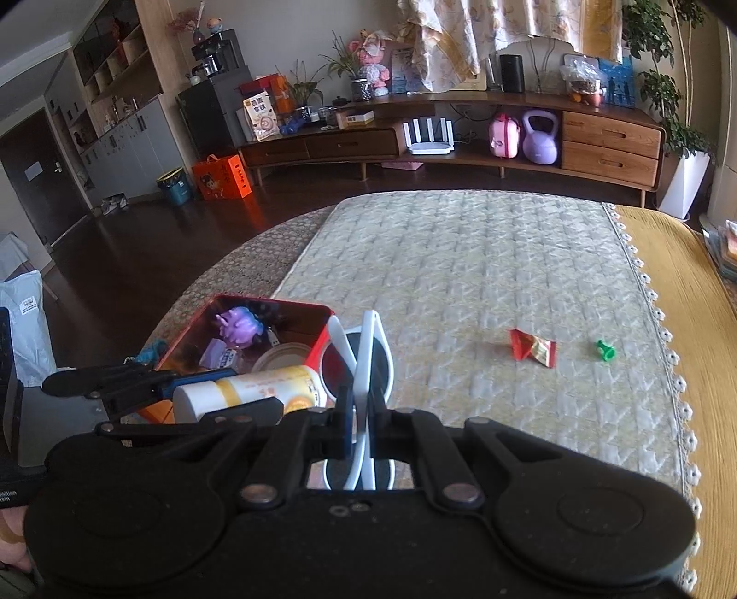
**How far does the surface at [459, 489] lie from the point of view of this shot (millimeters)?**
56 mm.

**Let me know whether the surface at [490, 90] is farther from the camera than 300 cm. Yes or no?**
No.

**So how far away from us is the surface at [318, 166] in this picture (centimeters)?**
226.2 cm.

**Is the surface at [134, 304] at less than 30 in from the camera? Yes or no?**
No.

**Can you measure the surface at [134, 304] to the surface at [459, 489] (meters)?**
2.004 m.

